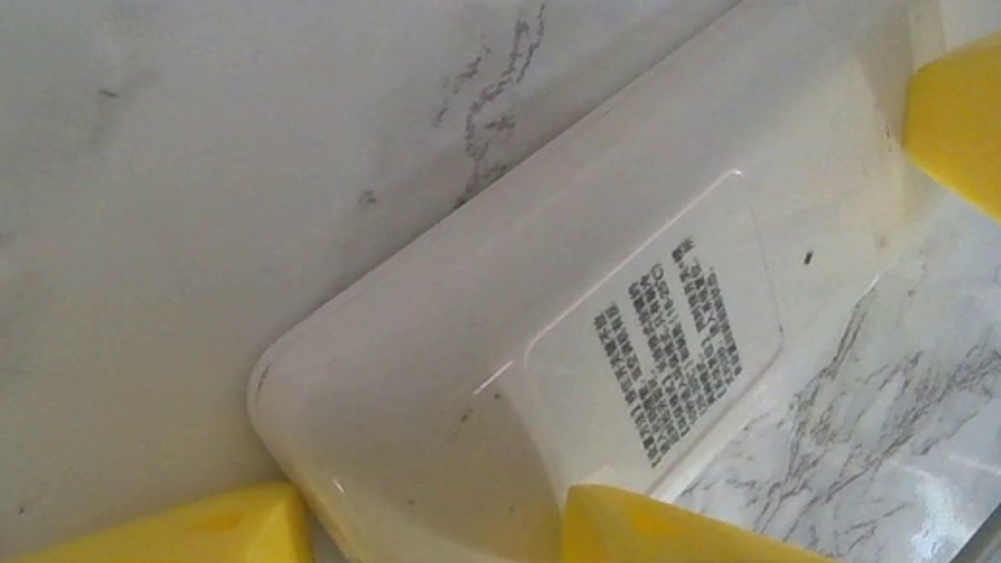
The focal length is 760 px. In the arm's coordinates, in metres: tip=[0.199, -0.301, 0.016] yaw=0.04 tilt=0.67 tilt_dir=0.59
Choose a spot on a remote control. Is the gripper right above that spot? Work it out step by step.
Remote control: pixel (587, 324)
Going straight down, the gripper lands at: (437, 519)
Offset right in the picture ≈ 0.012 m
Offset up in the picture ≈ 0.027 m
Picture right, in the arm's axes = (cos(yaw), sin(yaw)) = (cos(0.04), sin(0.04)) = (0.999, 0.040)
Picture up, in the arm's axes = (-sin(yaw), cos(yaw)) = (-0.040, 0.999)
Move = offset right * picture right + offset up * picture up = 0.012 * (0.999, 0.040) + 0.027 * (-0.040, 0.999) = (0.011, 0.027) m
Goal = tip + move = (0.199, -0.301) + (0.011, 0.027) = (0.210, -0.274) m
Length of the move = sqrt(0.011^2 + 0.027^2) = 0.029 m
Lined up (within 0.02 m)? 0.029 >= 0.02, so no
